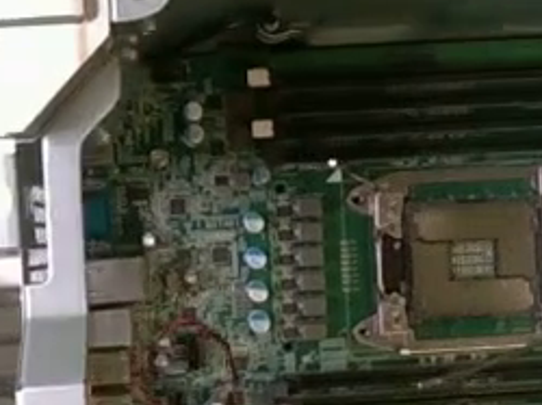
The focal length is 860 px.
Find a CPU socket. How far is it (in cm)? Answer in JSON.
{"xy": [465, 239], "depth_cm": 35.3}
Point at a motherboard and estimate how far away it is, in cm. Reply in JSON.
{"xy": [445, 293], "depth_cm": 35.4}
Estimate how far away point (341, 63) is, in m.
0.351
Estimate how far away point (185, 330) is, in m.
0.356
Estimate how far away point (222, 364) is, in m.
0.358
